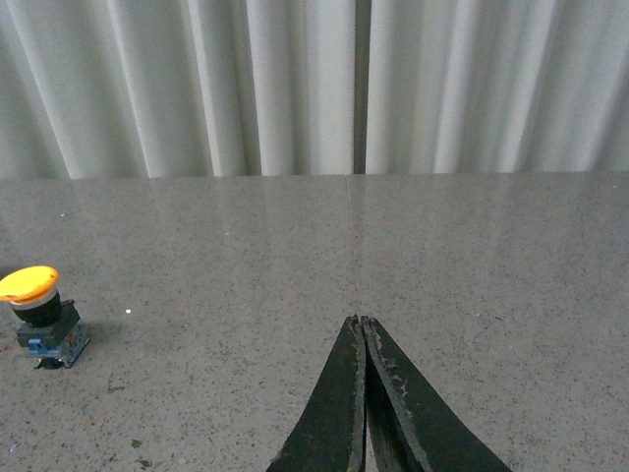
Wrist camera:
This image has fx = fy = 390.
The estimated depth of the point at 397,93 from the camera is 629 mm.
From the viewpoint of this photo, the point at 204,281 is 411 mm away.
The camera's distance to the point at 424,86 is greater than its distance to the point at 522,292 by 245 mm.
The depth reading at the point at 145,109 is 633 mm.
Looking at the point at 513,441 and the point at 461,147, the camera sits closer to the point at 513,441.
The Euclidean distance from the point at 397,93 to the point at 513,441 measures 524 mm.
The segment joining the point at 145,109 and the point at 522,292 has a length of 602 mm.
